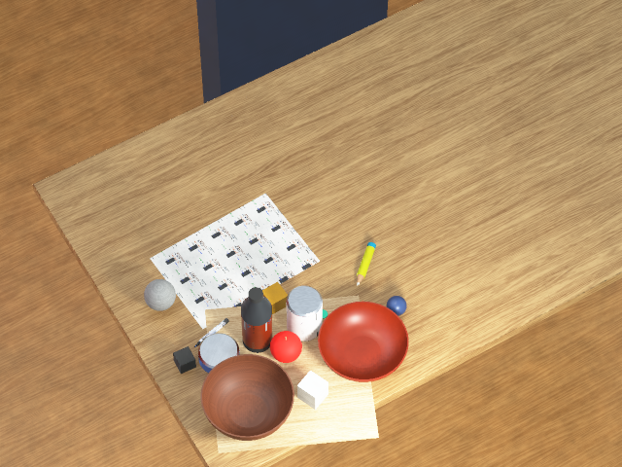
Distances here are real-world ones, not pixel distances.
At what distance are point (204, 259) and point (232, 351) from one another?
25.5 cm

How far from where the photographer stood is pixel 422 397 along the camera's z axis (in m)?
5.044

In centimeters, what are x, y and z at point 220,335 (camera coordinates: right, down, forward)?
(-18.8, 21.0, 403.0)

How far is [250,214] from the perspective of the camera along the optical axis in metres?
4.230

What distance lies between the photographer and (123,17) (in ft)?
18.730

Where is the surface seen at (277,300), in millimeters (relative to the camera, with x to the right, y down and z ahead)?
(-70, 139, 4068)

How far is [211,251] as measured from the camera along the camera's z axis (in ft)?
13.713

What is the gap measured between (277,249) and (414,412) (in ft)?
3.277

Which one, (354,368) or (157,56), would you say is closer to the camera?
(354,368)

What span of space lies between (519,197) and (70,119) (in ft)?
5.604

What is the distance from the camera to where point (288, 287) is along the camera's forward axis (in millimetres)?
4133

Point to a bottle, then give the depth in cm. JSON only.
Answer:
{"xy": [257, 321], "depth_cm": 393.7}

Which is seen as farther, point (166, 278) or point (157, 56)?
point (157, 56)

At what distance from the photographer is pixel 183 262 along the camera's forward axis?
4165 mm

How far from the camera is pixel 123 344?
16.810ft

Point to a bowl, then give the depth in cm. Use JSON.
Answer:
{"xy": [362, 341], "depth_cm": 405.8}

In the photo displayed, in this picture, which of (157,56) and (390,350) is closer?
(390,350)

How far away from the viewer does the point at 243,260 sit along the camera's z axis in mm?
4168

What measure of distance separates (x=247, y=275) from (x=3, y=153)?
1521 millimetres
